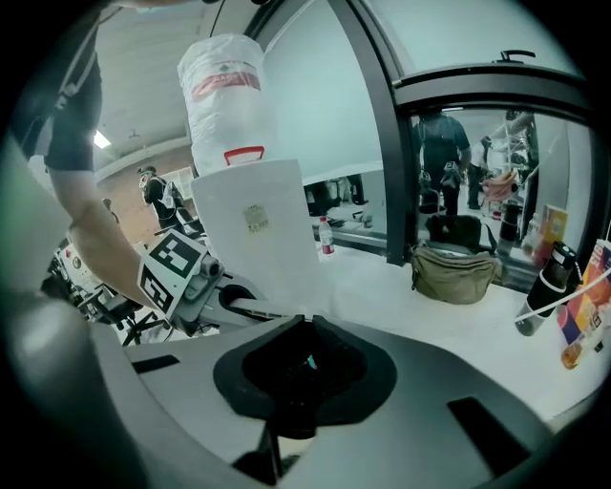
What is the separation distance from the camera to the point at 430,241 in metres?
0.591

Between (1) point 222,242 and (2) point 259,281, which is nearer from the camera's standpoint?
(1) point 222,242

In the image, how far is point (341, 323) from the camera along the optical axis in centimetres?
9.5

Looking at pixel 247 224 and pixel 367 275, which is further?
pixel 367 275

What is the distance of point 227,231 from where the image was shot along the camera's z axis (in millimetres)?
305

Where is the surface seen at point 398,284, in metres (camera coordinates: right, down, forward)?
(0.332, 0.140, 0.476)

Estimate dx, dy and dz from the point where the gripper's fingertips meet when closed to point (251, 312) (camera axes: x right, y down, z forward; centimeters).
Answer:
(-7.0, 3.6, 7.0)

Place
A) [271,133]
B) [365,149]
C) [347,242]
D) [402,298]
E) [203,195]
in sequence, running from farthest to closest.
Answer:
[347,242] → [365,149] → [402,298] → [271,133] → [203,195]

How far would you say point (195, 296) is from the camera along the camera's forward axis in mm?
146

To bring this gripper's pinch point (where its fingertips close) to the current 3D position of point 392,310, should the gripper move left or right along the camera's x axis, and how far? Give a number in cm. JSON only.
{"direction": "right", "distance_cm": 26.4}

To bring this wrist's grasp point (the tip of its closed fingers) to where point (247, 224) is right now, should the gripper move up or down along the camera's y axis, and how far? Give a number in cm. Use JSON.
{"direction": "up", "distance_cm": 10.4}

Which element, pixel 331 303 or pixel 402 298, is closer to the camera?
pixel 402 298

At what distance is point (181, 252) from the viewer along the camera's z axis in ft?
0.475

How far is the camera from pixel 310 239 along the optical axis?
0.448 meters

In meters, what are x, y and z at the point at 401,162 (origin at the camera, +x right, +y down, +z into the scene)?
(0.314, -0.284, 0.401)

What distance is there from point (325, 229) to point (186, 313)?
2.084 feet

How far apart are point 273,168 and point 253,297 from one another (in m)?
0.300

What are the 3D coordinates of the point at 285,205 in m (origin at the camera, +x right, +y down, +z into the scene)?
(-0.061, -0.108, 0.374)

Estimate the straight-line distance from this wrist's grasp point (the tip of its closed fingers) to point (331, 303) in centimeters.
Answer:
54.0

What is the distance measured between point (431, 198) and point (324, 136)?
618 mm

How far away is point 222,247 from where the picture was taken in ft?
1.009

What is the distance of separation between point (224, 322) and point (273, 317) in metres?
0.062

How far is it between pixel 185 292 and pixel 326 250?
639 mm

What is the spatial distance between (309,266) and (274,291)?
13.7 centimetres

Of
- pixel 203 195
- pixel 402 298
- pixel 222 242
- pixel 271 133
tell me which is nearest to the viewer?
pixel 203 195

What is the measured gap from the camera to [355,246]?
0.773 metres

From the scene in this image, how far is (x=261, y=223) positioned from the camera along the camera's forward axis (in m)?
0.346
